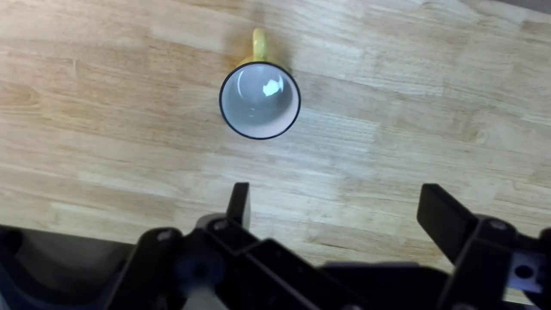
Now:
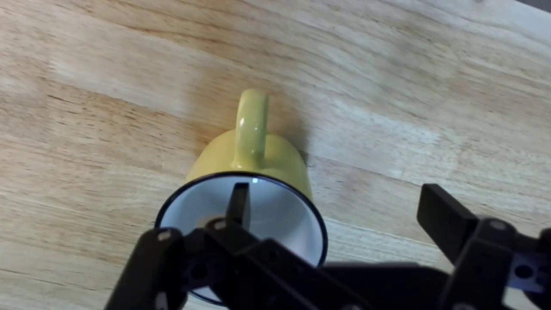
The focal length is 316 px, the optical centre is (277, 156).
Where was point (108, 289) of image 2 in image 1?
[180, 169]
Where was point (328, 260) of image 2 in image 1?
[310, 137]
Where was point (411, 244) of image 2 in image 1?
[359, 122]
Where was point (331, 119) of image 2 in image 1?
[302, 47]
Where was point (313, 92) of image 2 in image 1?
[290, 32]
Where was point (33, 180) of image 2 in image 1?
[139, 98]
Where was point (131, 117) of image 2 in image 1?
[193, 55]
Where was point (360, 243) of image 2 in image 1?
[328, 124]
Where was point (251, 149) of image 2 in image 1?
[260, 54]
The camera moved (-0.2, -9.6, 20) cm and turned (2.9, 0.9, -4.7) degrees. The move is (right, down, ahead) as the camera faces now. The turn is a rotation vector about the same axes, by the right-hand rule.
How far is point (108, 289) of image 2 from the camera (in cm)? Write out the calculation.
Same point in image 1: (180, 169)
Lens distortion: small
Without the rotation = (180, 169) rotated by (-2.9, -0.9, 4.7) degrees = (173, 177)
Disparity in y = 177 - 289 = -112 px
Pixels from centre = 177 - 156 = 21 px
Depth = (focal length * move down - pixels from centre * move ahead) / disparity = (316 * (-9.6) - 21 * 20) / (-112) = (-3033.6 - 420) / (-112) = -3453.6 / (-112) = 30.8 cm
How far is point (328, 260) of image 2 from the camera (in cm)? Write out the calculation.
Same point in image 1: (310, 137)
Lens distortion: small
Without the rotation = (310, 137) rotated by (-2.9, -0.9, 4.7) degrees = (306, 156)
Disparity in y = 156 - 260 = -104 px
Pixels from centre = 156 - 156 = 0 px
Depth = (focal length * move down - pixels from centre * move ahead) / disparity = (316 * (-9.6) - 0 * 20) / (-104) = (-3033.6 - 0) / (-104) = -3033.6 / (-104) = 29.2 cm
